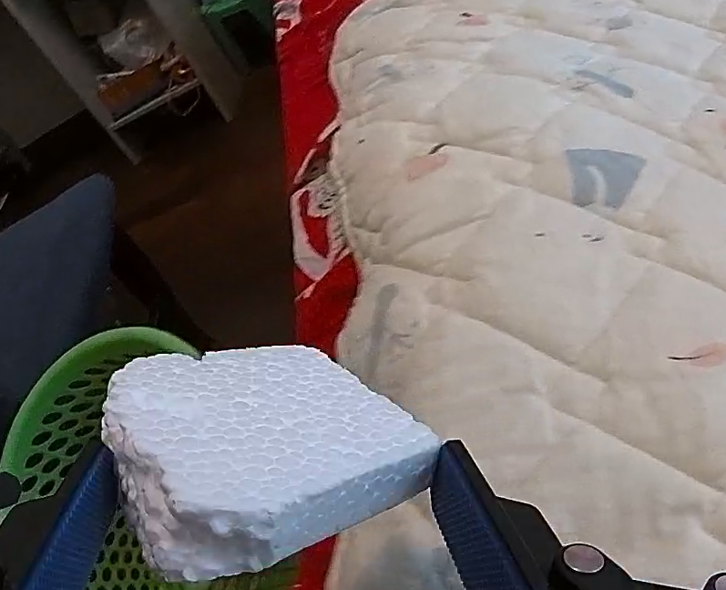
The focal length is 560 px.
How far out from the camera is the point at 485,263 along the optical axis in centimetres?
24.7

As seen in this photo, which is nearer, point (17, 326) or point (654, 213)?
point (654, 213)

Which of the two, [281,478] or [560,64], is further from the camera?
[560,64]

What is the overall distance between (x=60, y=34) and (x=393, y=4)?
1359mm

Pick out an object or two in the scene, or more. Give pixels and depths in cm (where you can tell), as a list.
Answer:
- white quilt [636,253]: 22.5 cm
- basket [88,406]
- white foam chunk [261,452]: 10.9 cm
- desk [32,24]: 125.2 cm

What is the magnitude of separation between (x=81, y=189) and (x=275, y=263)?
1.664 feet

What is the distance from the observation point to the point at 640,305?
209 mm

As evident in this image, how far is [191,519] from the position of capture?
0.090 meters

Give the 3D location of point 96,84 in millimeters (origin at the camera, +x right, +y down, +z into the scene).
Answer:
(-799, -661, 1498)

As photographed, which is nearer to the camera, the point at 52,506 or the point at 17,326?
the point at 52,506

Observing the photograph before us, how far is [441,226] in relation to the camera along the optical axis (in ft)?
0.901

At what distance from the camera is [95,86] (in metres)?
1.494

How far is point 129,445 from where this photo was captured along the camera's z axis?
103 millimetres

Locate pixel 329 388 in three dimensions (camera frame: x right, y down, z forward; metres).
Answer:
(-0.008, 0.023, 0.138)

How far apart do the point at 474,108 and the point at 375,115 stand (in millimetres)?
80

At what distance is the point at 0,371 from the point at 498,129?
55.5cm

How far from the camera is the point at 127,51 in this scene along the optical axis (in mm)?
1452

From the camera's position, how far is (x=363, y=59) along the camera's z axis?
0.463 metres
